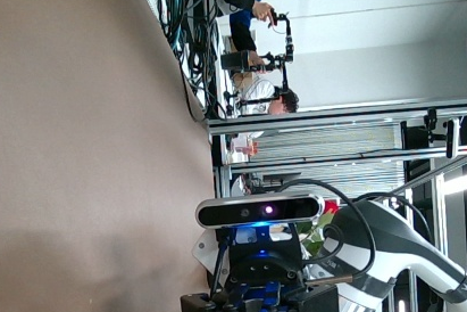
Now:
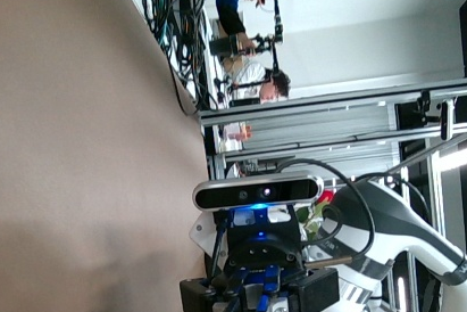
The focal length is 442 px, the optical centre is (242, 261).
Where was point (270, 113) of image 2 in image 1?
[278, 124]
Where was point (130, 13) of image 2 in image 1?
[145, 13]
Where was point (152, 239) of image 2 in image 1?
[155, 236]
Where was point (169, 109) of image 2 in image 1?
[179, 115]
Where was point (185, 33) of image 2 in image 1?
[198, 41]
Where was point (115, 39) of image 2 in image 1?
[129, 36]
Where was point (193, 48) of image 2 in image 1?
[205, 56]
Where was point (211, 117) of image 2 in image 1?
[219, 126]
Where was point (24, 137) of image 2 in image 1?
[34, 114]
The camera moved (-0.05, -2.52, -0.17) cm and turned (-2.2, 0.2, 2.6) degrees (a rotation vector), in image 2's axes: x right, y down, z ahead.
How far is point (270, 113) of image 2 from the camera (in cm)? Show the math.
Match in image 1: (278, 124)
Lens distortion: small
With the camera's turn undone = (278, 124) rotated by (2.2, -0.2, -2.6) degrees = (270, 104)
Shift in y = 104 - 113 = -9 px, too small to triangulate
Depth by eye ≈ 131.9 cm
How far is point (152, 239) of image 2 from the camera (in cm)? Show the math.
Match in image 1: (155, 236)
Lens distortion: small
With the camera's turn undone = (155, 236) rotated by (2.2, -0.2, -2.6) degrees = (152, 223)
Shift in y = 223 - 239 = -16 px
Pixels from centre = 223 - 261 = -38 px
Depth = (focal length · move down - pixels from centre · move ahead) / shift = (442 · (-2.52) - (-38) · (-0.17)) / (-16) = (-1113.84 - 6.46) / (-16) = -1120.3 / (-16) = 70.0 cm
